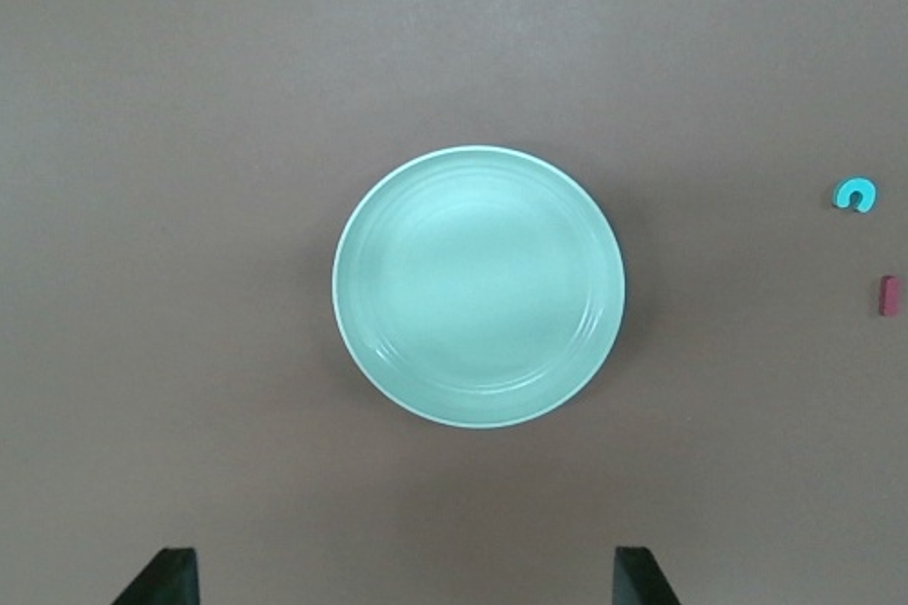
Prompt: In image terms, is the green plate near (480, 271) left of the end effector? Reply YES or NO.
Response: NO

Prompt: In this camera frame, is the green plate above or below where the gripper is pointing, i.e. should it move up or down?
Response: up

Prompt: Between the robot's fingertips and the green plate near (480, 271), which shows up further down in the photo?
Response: the robot's fingertips

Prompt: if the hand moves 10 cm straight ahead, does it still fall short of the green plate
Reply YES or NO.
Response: YES

